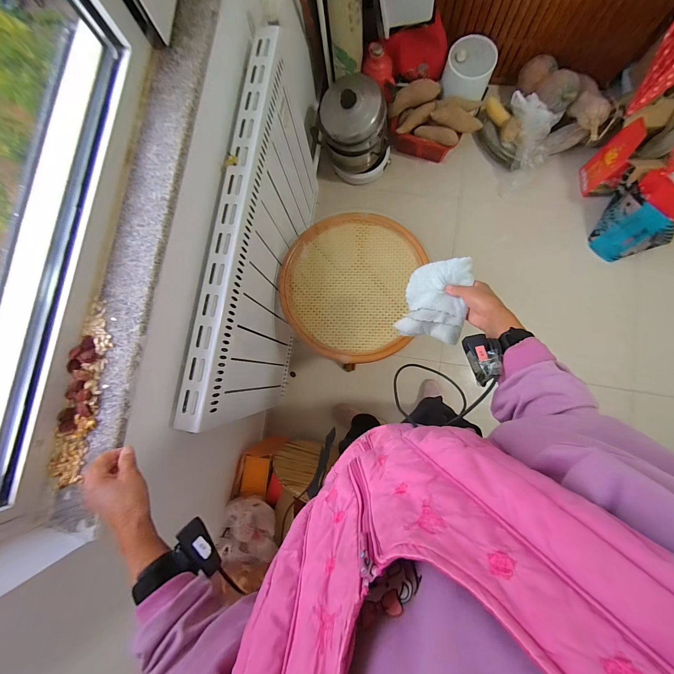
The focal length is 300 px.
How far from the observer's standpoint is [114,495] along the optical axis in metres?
0.41

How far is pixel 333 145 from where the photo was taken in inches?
50.13

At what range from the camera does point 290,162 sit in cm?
92.9

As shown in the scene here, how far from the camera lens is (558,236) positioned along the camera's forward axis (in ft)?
4.63

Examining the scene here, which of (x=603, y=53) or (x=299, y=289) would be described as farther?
(x=603, y=53)

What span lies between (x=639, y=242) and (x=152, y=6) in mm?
1707

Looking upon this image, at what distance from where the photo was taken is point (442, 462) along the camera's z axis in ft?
0.74

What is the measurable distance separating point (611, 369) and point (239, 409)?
1650 mm

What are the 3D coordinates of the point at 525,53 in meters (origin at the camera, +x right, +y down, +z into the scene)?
(0.828, -1.245, 1.324)

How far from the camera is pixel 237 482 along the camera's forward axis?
108.4 cm

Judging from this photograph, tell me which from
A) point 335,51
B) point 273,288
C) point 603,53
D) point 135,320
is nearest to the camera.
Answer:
point 135,320

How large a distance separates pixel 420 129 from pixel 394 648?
62.77 inches

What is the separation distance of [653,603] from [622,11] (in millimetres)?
1973

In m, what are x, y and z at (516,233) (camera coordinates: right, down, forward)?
(0.894, -0.517, 1.498)

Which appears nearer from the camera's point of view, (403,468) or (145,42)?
(403,468)

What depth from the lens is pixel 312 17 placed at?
3.489 feet

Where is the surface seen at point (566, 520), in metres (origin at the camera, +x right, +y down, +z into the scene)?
(0.114, 0.091, 0.149)

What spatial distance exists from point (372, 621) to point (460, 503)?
0.290ft

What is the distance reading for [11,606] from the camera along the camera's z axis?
40.3cm

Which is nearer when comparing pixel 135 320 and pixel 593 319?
pixel 135 320

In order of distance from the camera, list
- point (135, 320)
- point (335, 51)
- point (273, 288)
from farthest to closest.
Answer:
point (335, 51) → point (273, 288) → point (135, 320)

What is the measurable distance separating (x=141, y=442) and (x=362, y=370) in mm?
1004

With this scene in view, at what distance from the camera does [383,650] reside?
165 millimetres
